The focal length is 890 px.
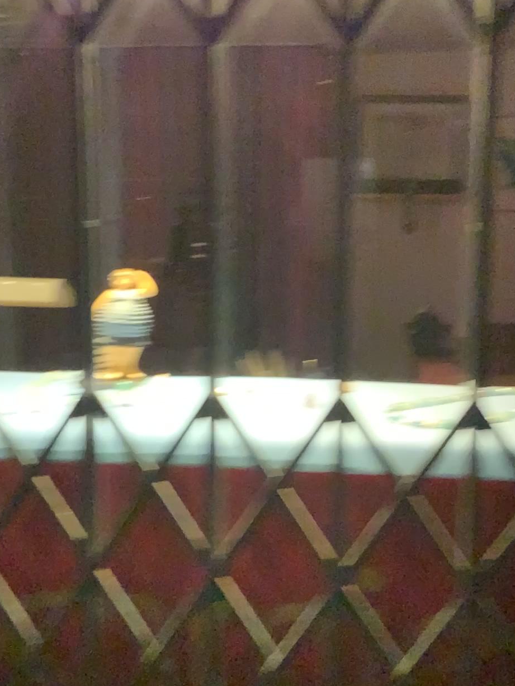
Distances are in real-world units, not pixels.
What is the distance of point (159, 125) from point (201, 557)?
3383 millimetres

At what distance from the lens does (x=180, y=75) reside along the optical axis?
4216mm

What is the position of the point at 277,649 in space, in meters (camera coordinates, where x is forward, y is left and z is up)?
(1.16, -0.02, -0.39)

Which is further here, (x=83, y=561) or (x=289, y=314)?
(x=289, y=314)

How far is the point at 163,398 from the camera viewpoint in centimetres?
127

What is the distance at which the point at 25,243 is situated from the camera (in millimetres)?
4368

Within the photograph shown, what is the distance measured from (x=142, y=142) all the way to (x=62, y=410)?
3.24m

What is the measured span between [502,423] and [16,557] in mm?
641

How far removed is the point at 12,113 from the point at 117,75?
527 mm

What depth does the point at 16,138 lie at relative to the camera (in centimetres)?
423

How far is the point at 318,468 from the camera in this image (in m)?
1.14

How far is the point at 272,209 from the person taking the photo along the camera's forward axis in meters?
4.29

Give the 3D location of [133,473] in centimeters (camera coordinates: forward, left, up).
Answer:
(117, 16, -17)

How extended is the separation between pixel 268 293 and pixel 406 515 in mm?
3323

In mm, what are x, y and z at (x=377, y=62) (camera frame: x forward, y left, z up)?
(4526, -619, 1447)

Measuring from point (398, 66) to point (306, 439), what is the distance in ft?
12.3

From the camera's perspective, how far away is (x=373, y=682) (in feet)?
3.79

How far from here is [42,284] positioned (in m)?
4.41

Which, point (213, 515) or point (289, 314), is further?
point (289, 314)

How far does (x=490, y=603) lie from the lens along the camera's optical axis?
1.10 m
